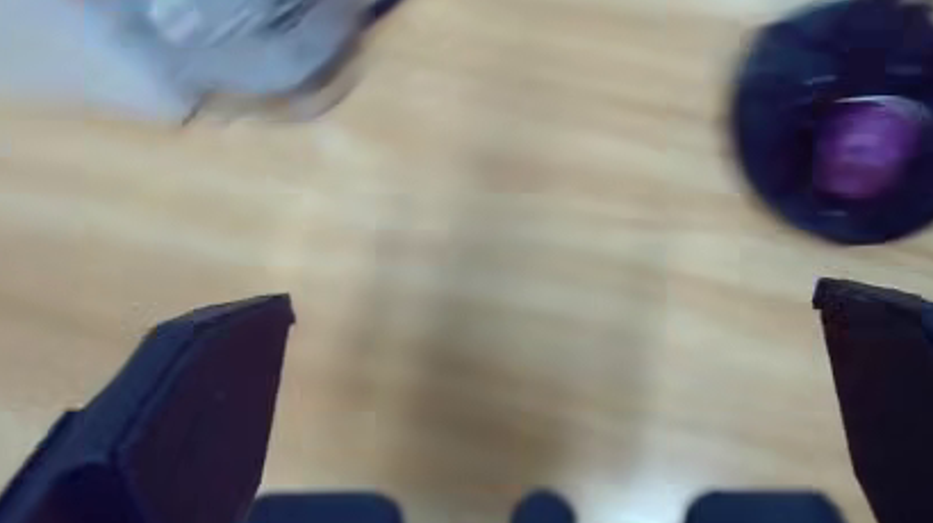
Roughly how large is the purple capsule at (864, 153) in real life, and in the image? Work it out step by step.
Physical size ~ 3.7 cm
Edge pixels: (849, 199), (883, 98)
Size in pixels = sqrt((883 - 849)**2 + (199 - 98)**2) = 107 px
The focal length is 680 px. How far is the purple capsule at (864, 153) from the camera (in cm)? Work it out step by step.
Depth = focal length * physical size / size in pixels = 680 * 3.7 / 107 = 23.5 cm
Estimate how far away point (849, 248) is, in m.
0.28
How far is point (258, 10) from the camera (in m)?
0.23
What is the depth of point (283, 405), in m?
0.28
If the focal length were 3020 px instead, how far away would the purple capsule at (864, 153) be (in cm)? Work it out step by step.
Depth = focal length * physical size / size in pixels = 3020 * 3.7 / 107 = 104.4 cm
